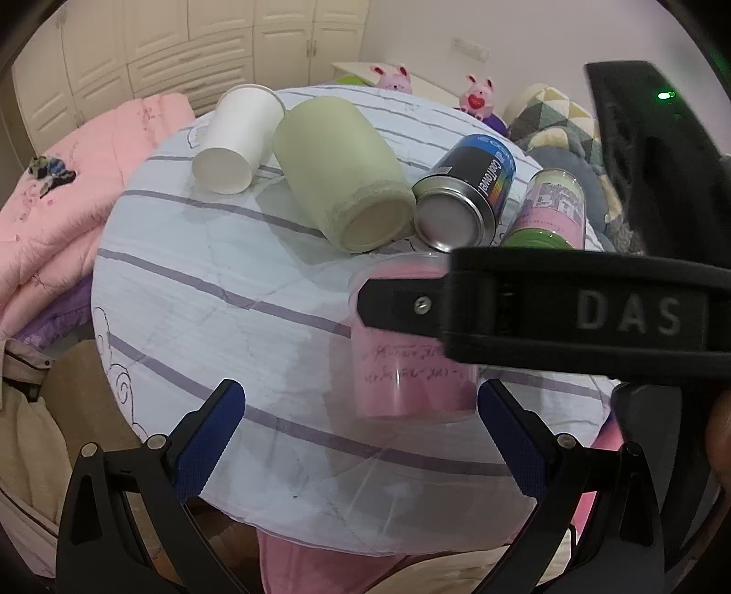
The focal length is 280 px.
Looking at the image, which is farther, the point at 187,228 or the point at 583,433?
the point at 187,228

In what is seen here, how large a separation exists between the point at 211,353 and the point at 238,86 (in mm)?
225

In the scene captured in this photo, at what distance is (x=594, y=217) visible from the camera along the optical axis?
0.552 m

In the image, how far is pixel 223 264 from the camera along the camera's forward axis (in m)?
0.168

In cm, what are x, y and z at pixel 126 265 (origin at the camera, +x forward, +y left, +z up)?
(15.7, 17.5, 2.6)

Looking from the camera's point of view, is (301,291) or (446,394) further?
(301,291)

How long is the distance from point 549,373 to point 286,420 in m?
0.166

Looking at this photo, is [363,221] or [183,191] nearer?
[363,221]

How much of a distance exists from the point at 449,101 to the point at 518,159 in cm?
108.0

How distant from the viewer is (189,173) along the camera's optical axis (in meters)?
0.211

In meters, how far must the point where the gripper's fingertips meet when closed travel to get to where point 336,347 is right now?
0.025

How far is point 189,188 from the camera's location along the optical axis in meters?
0.202

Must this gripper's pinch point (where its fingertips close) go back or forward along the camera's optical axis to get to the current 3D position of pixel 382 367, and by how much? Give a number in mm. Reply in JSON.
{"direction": "back", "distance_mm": 24}

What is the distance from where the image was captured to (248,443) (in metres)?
0.117

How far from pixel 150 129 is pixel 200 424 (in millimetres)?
1031

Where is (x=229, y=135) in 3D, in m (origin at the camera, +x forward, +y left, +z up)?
(0.165, 0.096, 0.121)

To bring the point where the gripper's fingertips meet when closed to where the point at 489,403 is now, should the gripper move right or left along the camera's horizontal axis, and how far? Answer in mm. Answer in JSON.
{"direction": "right", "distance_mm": 50}

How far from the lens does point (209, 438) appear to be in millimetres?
77

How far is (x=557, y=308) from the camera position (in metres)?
0.042

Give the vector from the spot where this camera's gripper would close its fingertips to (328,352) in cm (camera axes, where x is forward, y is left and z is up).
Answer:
(1.7, 1.7, 0.7)

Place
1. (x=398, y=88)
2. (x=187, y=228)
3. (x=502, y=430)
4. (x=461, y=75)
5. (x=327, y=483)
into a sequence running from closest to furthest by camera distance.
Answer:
1. (x=502, y=430)
2. (x=327, y=483)
3. (x=187, y=228)
4. (x=398, y=88)
5. (x=461, y=75)

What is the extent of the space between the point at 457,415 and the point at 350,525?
0.076 m

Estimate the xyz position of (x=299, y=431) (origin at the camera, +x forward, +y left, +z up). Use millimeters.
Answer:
(124, 29, -63)

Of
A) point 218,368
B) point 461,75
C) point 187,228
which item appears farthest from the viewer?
point 461,75

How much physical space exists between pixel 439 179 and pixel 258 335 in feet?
0.461

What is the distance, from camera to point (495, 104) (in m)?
0.939

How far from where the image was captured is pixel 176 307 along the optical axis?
5.82 inches
